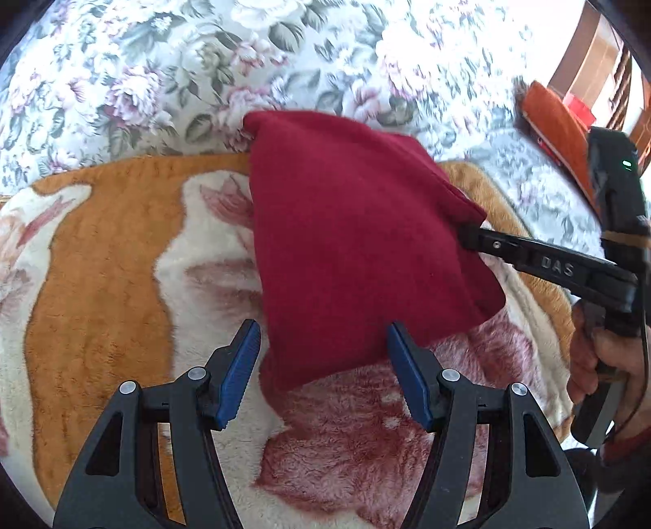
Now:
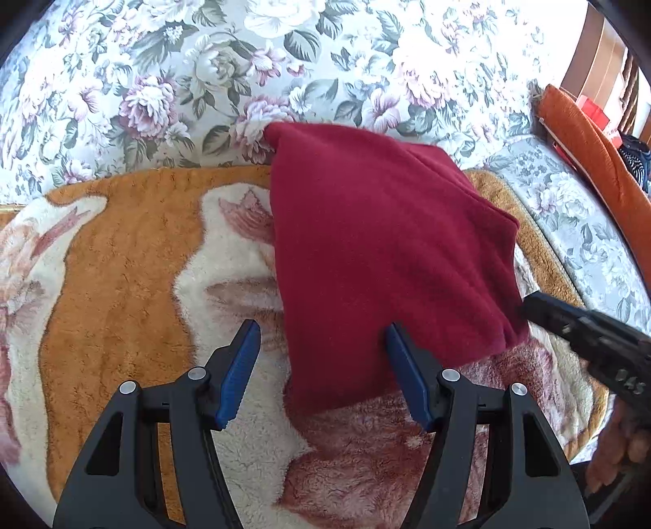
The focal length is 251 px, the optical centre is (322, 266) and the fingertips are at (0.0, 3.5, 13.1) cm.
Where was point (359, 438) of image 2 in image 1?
[336, 417]
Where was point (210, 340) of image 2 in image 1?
[188, 320]
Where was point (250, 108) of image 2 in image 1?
[233, 97]
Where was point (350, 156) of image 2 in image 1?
[329, 145]
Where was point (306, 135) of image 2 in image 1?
[286, 124]
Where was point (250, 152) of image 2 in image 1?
[231, 140]
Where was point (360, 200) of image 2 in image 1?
[338, 189]
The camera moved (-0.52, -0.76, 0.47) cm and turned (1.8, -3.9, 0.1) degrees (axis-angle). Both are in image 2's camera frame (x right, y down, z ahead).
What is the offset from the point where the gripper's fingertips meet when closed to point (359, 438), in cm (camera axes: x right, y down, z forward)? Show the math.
Match in image 1: (336, 417)
Lens distortion: too large to triangulate
Estimated depth: about 12.3 cm
Right of the camera: about 2.2 cm
Down from the camera: about 10.2 cm
From the fingertips = (right, down, depth) - fingertips = (2.2, 10.2, 12.3) - (0.0, 3.5, 13.1) = (2.2, 6.7, -0.8) cm
Between the fingers? no
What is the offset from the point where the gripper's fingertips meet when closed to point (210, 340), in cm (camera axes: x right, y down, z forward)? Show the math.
Match in image 1: (188, 320)
Lens distortion: too large to triangulate
Estimated depth: about 14.3 cm
Right of the camera: about -7.1 cm
Down from the camera: about 4.7 cm
From the fingertips = (right, down, depth) - fingertips = (-7.1, 4.7, 14.3) - (0.0, 3.5, 13.1) = (-7.1, 1.2, 1.2) cm
Between the fingers? no
